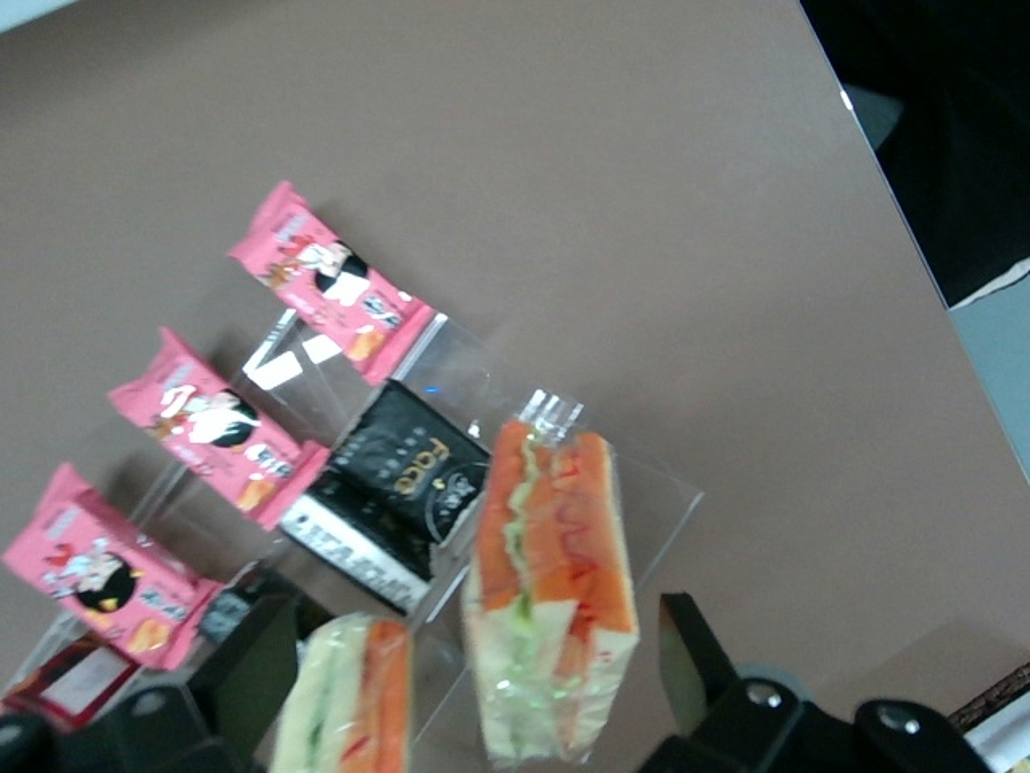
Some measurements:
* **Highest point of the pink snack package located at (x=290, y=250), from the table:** 0.065 metres
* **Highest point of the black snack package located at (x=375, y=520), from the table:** 0.141 metres
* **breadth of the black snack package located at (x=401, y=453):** 0.067 metres
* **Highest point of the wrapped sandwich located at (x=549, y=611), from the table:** 0.258 metres
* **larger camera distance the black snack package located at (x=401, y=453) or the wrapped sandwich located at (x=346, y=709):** The black snack package
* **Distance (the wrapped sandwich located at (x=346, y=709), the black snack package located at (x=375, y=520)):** 0.080 metres
